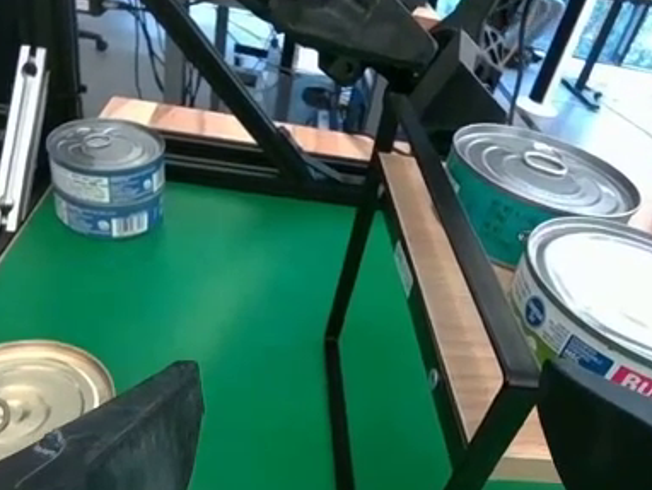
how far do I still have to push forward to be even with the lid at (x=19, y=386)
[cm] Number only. 13.9
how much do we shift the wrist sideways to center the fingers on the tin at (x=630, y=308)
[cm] right 8.3
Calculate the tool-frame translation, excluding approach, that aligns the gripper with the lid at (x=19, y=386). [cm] left 16.1 and down 8.1
